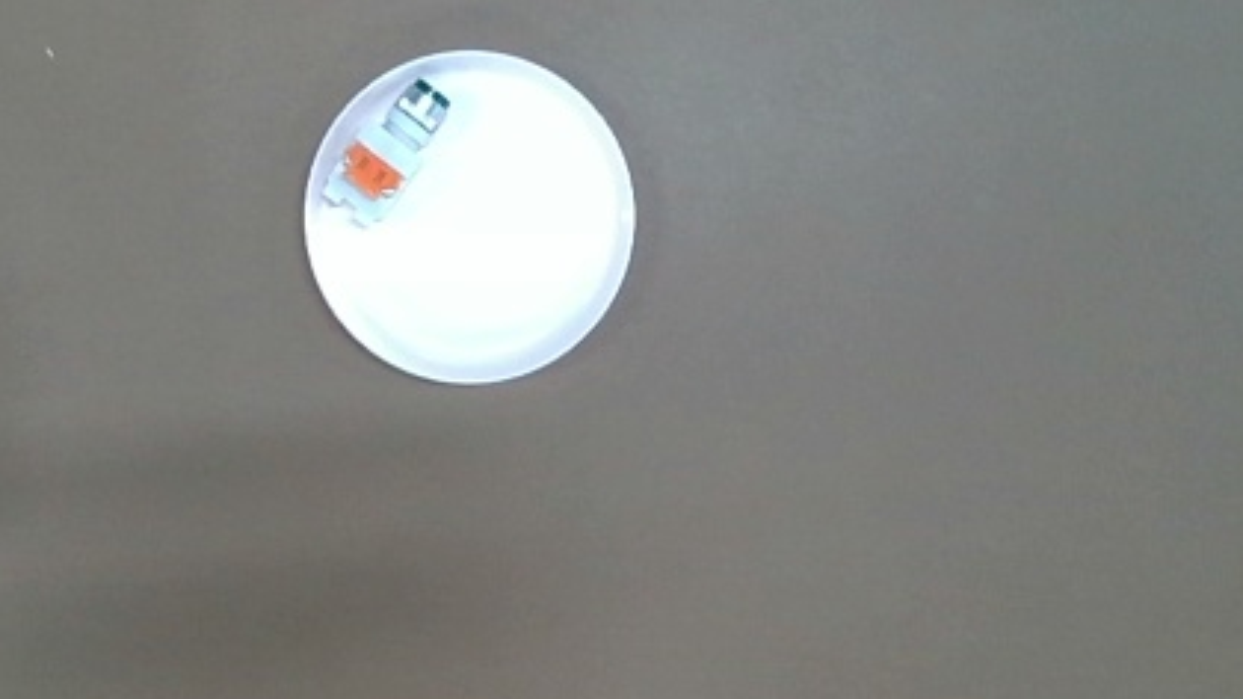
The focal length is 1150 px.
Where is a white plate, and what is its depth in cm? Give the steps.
Pixel: (495, 265)
Opposite edges: (352, 335), (587, 100)
Size in the image = sqrt((587 - 352)^2 + (335 - 100)^2) = 332 px
Physical size ≈ 18.6 cm
Depth = focal length * physical size / size in the image = 1150 * 18.6 / 332 = 64.4 cm
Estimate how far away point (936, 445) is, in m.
0.668
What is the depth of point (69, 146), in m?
0.658
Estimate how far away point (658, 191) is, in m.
0.654
